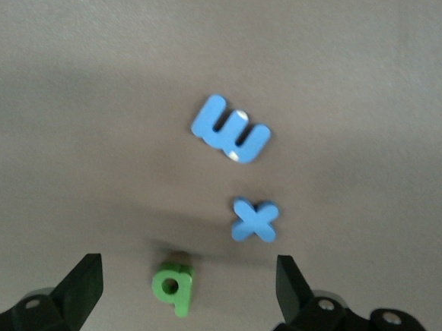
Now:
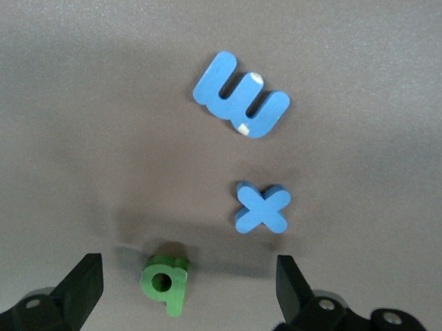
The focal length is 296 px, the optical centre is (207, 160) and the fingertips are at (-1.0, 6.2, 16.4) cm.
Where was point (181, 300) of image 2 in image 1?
[187, 302]
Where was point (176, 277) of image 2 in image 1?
[182, 281]
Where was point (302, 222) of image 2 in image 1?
[288, 232]
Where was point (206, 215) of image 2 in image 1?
[207, 227]
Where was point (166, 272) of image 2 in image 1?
[173, 277]
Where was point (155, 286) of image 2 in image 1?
[165, 290]
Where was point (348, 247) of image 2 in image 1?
[329, 254]
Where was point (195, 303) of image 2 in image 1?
[200, 304]
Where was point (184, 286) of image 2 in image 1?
[189, 290]
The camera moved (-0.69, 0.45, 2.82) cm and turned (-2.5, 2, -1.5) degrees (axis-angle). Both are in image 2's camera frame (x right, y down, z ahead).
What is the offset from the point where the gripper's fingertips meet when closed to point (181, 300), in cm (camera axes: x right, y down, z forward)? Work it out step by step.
Match in image 1: (187, 302)
Lens distortion: small
Without the rotation = (187, 302) rotated by (2.5, -2, 1.5) degrees = (174, 286)
Shift in y = 286 − 300 = -14 px
Pixels from centre = 286 − 160 = 126 px
Depth = (focal length × move down − pixels from centre × move ahead) / shift = (296 × 0.45 − 126 × 2.82) / (-14) = (133.2 − 355.32) / (-14) = -222.12 / (-14) = 15.9 cm
Right of the camera = (x − centre x) × depth / focal length = (181 − 207) × 15.9 / 296 = -1.4 cm
Down from the camera = (y − centre y) × depth / focal length = (300 − 160) × 15.9 / 296 = 7.5 cm
Offset = (right, down, depth) − fingertips = (-1.4, 7.5, 15.9) − (-1.0, 6.2, 16.4) = (-0.4, 1.3, -0.5) cm
Between the fingers? maybe
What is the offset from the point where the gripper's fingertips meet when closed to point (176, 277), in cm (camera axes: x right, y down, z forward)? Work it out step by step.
Match in image 1: (182, 281)
Lens distortion: small
Without the rotation = (182, 281) rotated by (2.5, -2, 1.5) degrees = (169, 266)
Shift in y = 266 − 277 = -11 px
Pixels from centre = 266 − 160 = 106 px
Depth = (focal length × move down − pixels from centre × move ahead) / shift = (296 × 0.45 − 106 × 2.82) / (-11) = (133.2 − 298.92) / (-11) = -165.72 / (-11) = 15.1 cm
Right of the camera = (x − centre x) × depth / focal length = (176 − 207) × 15.1 / 296 = -1.6 cm
Down from the camera = (y − centre y) × depth / focal length = (277 − 160) × 15.1 / 296 = 6.0 cm
Offset = (right, down, depth) − fingertips = (-1.6, 6.0, 15.1) − (-1.0, 6.2, 16.4) = (-0.6, -0.2, -1.3) cm
Between the fingers? yes
